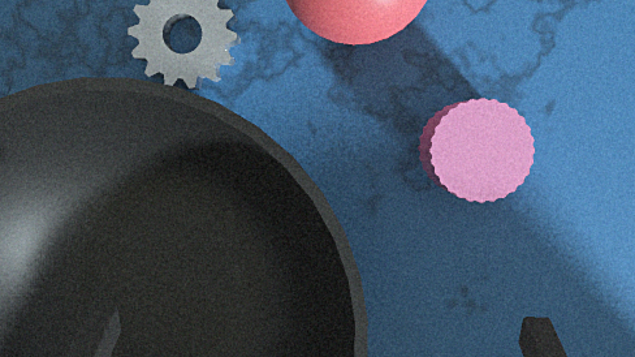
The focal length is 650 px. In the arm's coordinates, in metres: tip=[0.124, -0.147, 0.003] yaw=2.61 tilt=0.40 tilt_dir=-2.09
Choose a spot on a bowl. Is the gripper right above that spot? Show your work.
Bowl: pixel (129, 237)
Spot straight below the gripper: (320, 289)
Error right in the image ≈ -0.058 m
Error up in the image ≈ 0.010 m
Image right, in the arm's axes = (cos(yaw), sin(yaw)) = (cos(2.61), sin(2.61)) = (-0.862, 0.507)
Image up, in the arm's axes = (-sin(yaw), cos(yaw)) = (-0.507, -0.862)
Move = error right × image right + error up × image up = -0.058 × (-0.862, 0.507) + 0.010 × (-0.507, -0.862) = (0.045, -0.038) m
Target = tip + move = (0.124, -0.147) + (0.045, -0.038) = (0.169, -0.185) m
Length of the move = √(0.045² + (-0.038)²) = 0.059 m
Lined up (within 0.02 m)? 0.059 ≥ 0.02, so no
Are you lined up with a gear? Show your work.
Gear: pixel (163, 22)
Spot straight below the gripper: (320, 289)
Error right in the image ≈ -0.048 m
Error up in the image ≈ 0.073 m
Image right, in the arm's axes = (cos(yaw), sin(yaw)) = (cos(2.61), sin(2.61)) = (-0.862, 0.507)
Image up, in the arm's axes = (-sin(yaw), cos(yaw)) = (-0.507, -0.862)
Move = error right × image right + error up × image up = -0.048 × (-0.862, 0.507) + 0.073 × (-0.507, -0.862) = (0.004, -0.087) m
Target = tip + move = (0.124, -0.147) + (0.004, -0.087) = (0.128, -0.234) m
Length of the move = √(0.004² + (-0.087)²) = 0.087 m
Lined up (within 0.02 m)? 0.087 ≥ 0.02, so no
